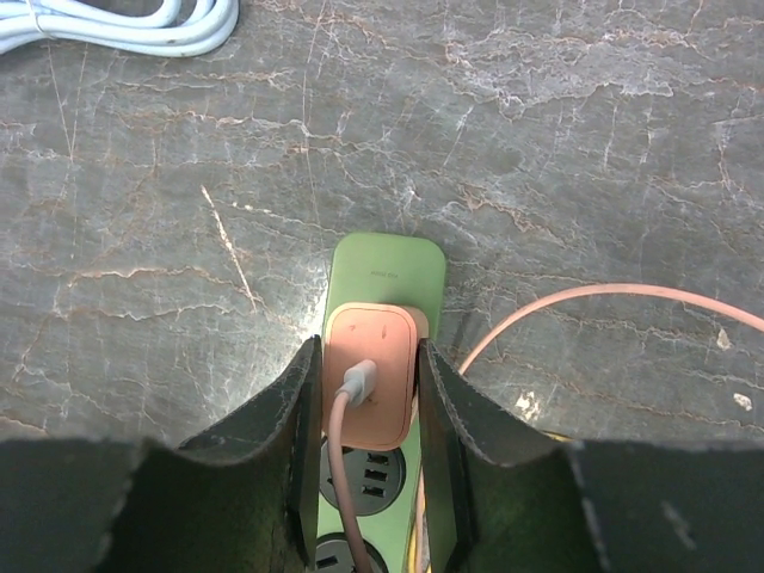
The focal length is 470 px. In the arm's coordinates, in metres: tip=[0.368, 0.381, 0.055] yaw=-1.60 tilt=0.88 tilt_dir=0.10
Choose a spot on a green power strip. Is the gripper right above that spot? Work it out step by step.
Green power strip: at (383, 269)
Spot straight below the gripper: (373, 352)
Offset right in the picture ≈ -0.001 m
Offset up in the picture ≈ 0.028 m
Picture right, in the arm's axes = (cos(yaw), sin(yaw)) = (cos(-1.60), sin(-1.60)) = (-0.029, -1.000)
Picture up, in the arm's axes = (-sin(yaw), cos(yaw)) = (1.000, -0.029)
Move = offset right × picture right + offset up × picture up = -0.001 × (-0.029, -1.000) + 0.028 × (1.000, -0.029) = (0.028, 0.000) m
Goal = tip + move = (0.368, 0.381) + (0.028, 0.000) = (0.396, 0.381) m
Distance to move = √(0.028² + 0.000²) = 0.028 m
Lined up (within 0.02 m)? 0.028 ≥ 0.02, so no
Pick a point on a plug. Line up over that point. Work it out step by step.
Plug: at (377, 333)
Spot straight below the gripper: (373, 352)
Offset right in the picture ≈ 0.003 m
Offset up in the picture ≈ 0.007 m
Picture right, in the arm's axes = (cos(yaw), sin(yaw)) = (cos(-1.60), sin(-1.60)) = (-0.029, -1.000)
Picture up, in the arm's axes = (-sin(yaw), cos(yaw)) = (1.000, -0.029)
Move = offset right × picture right + offset up × picture up = 0.003 × (-0.029, -1.000) + 0.007 × (1.000, -0.029) = (0.007, -0.003) m
Goal = tip + move = (0.368, 0.381) + (0.007, -0.003) = (0.375, 0.378) m
Distance to move = √(0.007² + (-0.003)²) = 0.008 m
Lined up already (within 0.02 m)? 0.008 < 0.02, so yes
